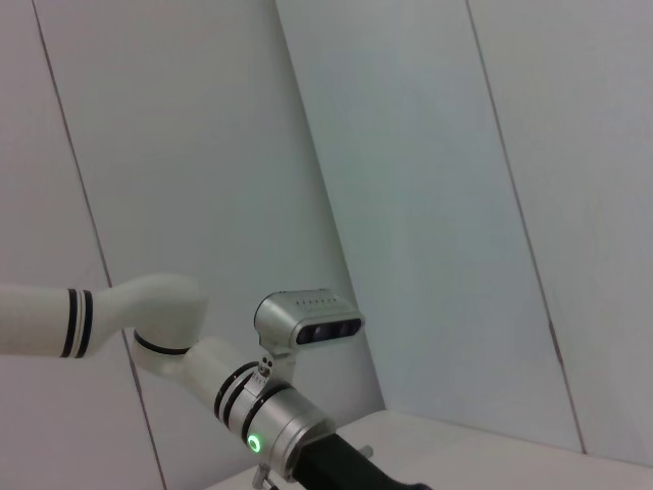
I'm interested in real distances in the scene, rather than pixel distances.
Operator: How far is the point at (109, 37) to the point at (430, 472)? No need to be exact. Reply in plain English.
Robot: The real-world distance between the point at (109, 37) and the point at (430, 472) is approximately 74 cm.
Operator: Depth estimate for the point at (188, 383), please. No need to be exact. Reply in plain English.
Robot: The camera sees the point at (188, 383) at a depth of 55 cm.
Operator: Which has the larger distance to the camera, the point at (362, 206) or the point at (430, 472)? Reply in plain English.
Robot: Between the point at (430, 472) and the point at (362, 206), the one that lies farther from the camera is the point at (362, 206).
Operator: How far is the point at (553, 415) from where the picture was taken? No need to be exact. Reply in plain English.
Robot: The distance between the lens and the point at (553, 415) is 74 cm.
